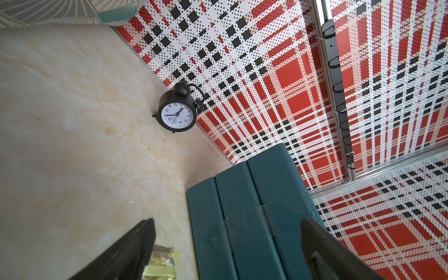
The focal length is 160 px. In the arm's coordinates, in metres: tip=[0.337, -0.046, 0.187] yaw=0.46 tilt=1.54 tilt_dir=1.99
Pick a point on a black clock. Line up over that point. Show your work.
Black clock: pixel (177, 113)
Where the gripper would land: below the picture
Offset right in the picture ≈ -0.027 m
Offset up in the picture ≈ 0.281 m
Picture right, in the arm's axes = (cos(yaw), sin(yaw)) = (cos(0.46), sin(0.46)) = (0.896, 0.444)
Picture up, in the arm's axes = (-sin(yaw), cos(yaw)) = (-0.444, 0.896)
Move = offset right × picture right + offset up × picture up = -0.027 × (0.896, 0.444) + 0.281 × (-0.444, 0.896) = (-0.149, 0.240) m
Goal = tip + move = (0.337, -0.046) + (-0.149, 0.240) = (0.188, 0.194) m
Length of the move = √((-0.149)² + 0.240²) = 0.282 m
Lined up before moving (within 0.02 m)? 0.282 ≥ 0.02, so no
